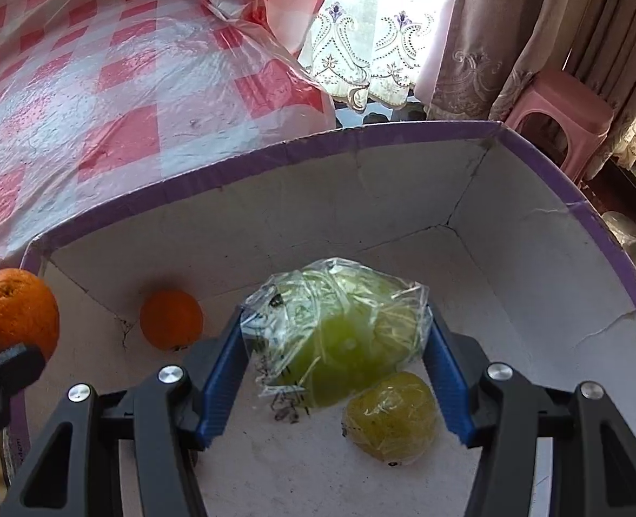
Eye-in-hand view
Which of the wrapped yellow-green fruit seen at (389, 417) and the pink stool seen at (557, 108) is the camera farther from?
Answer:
pink stool
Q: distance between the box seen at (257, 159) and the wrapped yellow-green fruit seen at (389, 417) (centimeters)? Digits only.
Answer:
16.3
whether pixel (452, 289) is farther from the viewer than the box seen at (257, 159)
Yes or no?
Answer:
yes
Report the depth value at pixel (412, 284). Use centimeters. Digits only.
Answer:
10.7
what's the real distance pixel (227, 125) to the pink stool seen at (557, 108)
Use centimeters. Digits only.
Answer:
92.6
